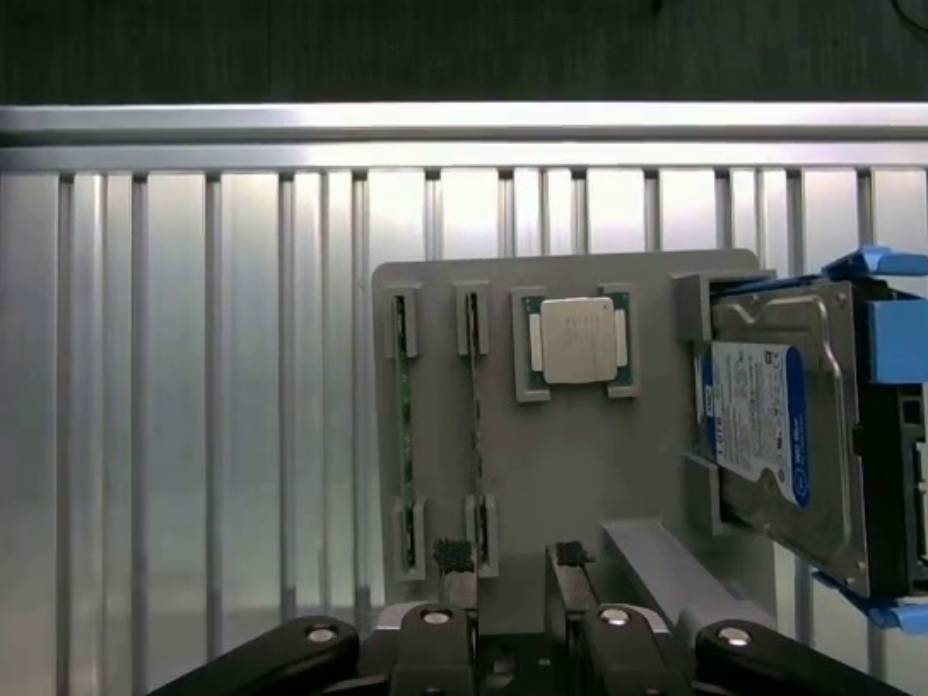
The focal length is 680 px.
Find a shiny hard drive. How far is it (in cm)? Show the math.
Pixel: (778, 423)
Edges: (804, 283), (819, 568)
Size in the image = sqrt((819 - 804)^2 + (568 - 283)^2) = 285 px
True size: about 10.1 cm
Distance from the camera = focal length * true size / size in the image = 680 * 10.1 / 285 = 24.1 cm
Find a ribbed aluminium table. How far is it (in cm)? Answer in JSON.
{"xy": [192, 406], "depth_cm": 35.9}
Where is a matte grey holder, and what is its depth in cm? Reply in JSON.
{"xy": [617, 467], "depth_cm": 35.6}
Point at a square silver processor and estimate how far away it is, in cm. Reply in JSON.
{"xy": [580, 341], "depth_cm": 34.4}
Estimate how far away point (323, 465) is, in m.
0.36
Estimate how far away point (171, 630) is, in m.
0.35
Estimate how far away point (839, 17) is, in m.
1.25
